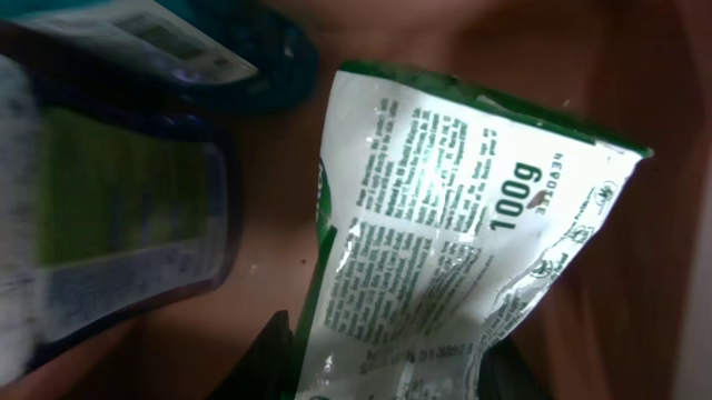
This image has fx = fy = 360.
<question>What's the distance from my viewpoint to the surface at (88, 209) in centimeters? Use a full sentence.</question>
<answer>In camera coordinates, the surface at (88, 209) has a depth of 9.4 cm.</answer>
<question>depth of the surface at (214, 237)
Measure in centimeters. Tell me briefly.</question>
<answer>The surface at (214, 237) is at a depth of 14.9 cm.</answer>
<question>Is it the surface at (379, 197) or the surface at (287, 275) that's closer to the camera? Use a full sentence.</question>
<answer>Measured from the camera, the closer of the surface at (379, 197) and the surface at (287, 275) is the surface at (379, 197).</answer>
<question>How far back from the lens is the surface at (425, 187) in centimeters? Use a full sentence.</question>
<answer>Along the camera's viewing axis, the surface at (425, 187) is 6.3 cm out.</answer>
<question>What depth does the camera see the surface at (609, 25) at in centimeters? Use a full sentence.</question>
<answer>The picture puts the surface at (609, 25) at a depth of 13.9 cm.</answer>
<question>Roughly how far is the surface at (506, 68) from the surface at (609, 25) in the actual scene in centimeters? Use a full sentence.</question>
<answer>The distance from the surface at (506, 68) to the surface at (609, 25) is 4.0 cm.</answer>
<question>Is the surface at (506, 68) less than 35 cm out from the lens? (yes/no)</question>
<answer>Yes</answer>
